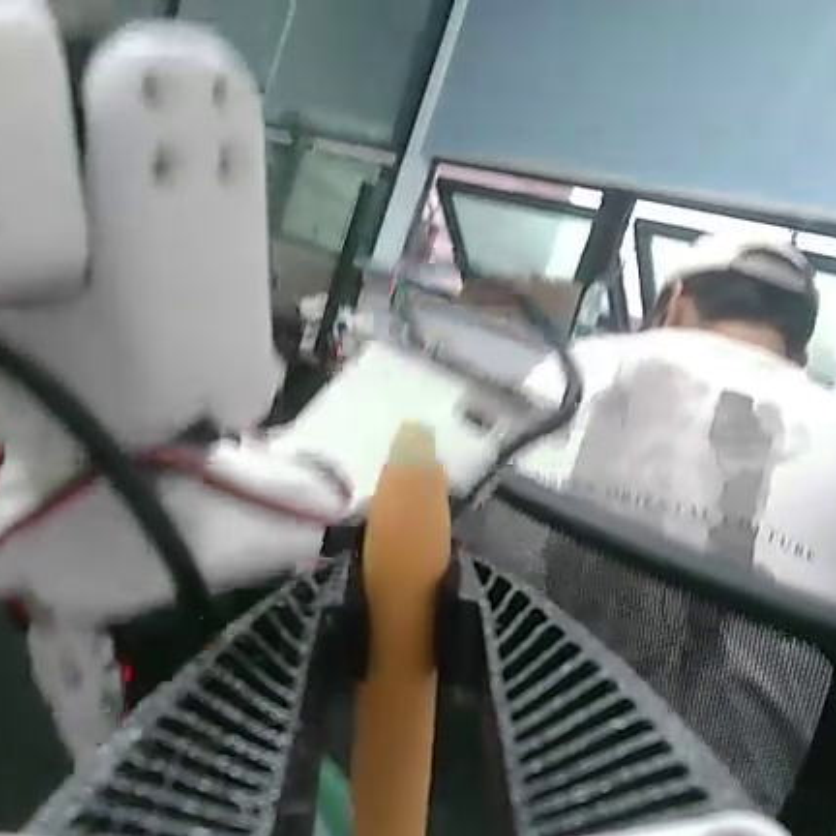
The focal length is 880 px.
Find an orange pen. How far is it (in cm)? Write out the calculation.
Position in the image: (395, 776)
Edge pixels: (365, 674), (438, 678)
Apparent size = √((438 − 365)² + (678 − 674)²) = 73 px
Actual size ≈ 1.1 cm
Distance from the camera = focal length × actual size ÷ apparent size = 880 × 1.1 ÷ 73 = 13.3 cm
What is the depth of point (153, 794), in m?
0.083
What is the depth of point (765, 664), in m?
0.581
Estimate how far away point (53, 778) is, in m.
0.406
